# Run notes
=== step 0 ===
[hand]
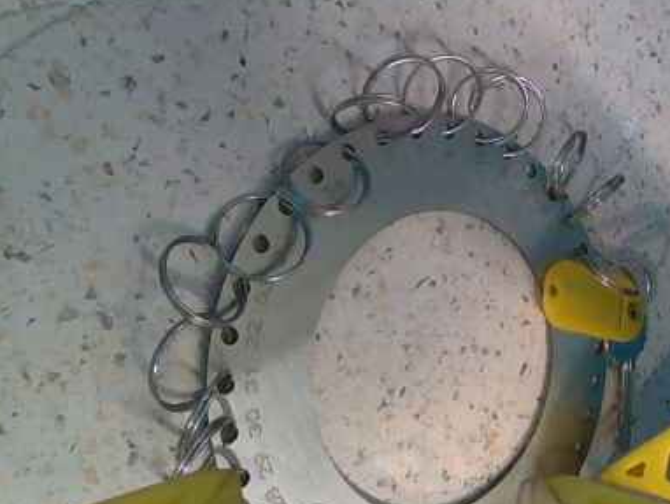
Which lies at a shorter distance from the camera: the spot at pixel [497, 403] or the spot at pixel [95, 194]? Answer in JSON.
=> {"answer": "spot at pixel [95, 194]"}
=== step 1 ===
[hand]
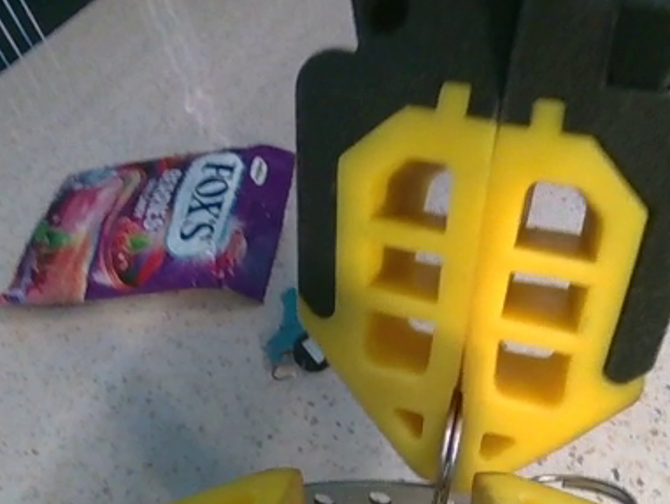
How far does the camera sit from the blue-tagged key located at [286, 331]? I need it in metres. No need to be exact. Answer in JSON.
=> {"answer_m": 0.35}
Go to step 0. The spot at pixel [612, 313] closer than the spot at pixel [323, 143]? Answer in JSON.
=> {"answer": false}
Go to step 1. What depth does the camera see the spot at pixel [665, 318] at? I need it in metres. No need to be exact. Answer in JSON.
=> {"answer_m": 0.08}
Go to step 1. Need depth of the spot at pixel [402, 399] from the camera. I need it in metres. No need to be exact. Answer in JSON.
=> {"answer_m": 0.10}
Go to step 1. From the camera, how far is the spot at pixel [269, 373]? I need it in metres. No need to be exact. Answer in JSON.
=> {"answer_m": 0.34}
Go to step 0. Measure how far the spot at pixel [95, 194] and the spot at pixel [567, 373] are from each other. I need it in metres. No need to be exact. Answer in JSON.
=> {"answer_m": 0.15}
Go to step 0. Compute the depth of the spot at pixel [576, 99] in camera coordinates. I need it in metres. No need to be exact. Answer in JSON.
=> {"answer_m": 0.22}
